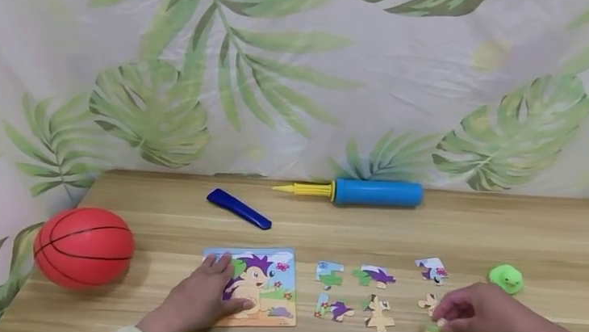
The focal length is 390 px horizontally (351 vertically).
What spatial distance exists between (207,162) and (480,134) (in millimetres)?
499

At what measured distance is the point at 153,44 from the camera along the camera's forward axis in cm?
56.1

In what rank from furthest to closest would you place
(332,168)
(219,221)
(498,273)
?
(332,168), (219,221), (498,273)

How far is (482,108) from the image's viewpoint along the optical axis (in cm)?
64.8

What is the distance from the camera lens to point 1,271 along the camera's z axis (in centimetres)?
55.4

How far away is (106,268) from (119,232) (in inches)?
2.32

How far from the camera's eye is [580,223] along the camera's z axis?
70.2 centimetres

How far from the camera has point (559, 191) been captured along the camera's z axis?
0.861 meters

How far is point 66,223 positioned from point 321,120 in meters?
0.428

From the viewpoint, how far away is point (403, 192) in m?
0.717

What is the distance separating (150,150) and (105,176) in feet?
0.420

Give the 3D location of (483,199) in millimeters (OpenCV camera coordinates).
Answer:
(361, 73, 750)

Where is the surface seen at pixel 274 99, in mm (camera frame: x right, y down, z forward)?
(-33, -122, 670)

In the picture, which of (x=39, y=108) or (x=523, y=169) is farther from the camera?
(x=523, y=169)

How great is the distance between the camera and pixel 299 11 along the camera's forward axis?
560 mm

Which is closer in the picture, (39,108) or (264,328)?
(264,328)

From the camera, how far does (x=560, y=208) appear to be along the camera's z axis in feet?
2.391

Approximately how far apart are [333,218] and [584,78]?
449 millimetres

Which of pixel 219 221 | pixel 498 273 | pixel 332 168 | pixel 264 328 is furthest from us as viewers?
pixel 332 168

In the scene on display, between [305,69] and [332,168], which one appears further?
[332,168]

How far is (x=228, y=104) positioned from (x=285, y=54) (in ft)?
0.416

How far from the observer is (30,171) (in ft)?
2.091

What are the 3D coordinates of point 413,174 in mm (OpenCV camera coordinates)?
(227, 19, 753)
